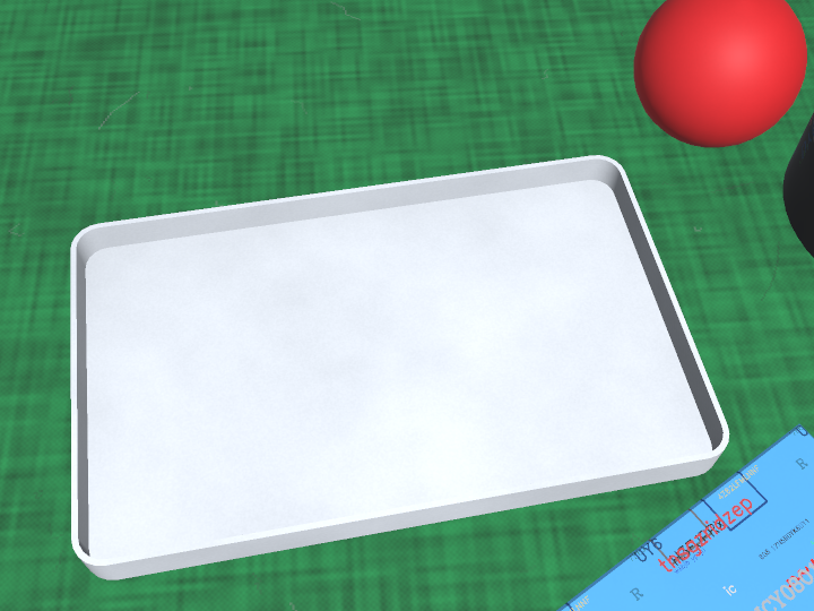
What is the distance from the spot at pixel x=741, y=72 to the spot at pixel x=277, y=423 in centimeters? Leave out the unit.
18.2

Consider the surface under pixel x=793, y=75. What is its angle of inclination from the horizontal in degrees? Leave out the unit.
64

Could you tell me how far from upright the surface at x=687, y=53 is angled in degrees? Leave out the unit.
40

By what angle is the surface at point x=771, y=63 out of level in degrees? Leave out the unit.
50

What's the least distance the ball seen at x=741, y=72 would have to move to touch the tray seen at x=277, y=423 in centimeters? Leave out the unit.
2.1

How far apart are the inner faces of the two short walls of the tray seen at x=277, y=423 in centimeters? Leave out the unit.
18.0

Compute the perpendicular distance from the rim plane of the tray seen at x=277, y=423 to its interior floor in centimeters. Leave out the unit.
1.1

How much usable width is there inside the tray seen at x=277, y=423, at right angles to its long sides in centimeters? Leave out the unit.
11.0

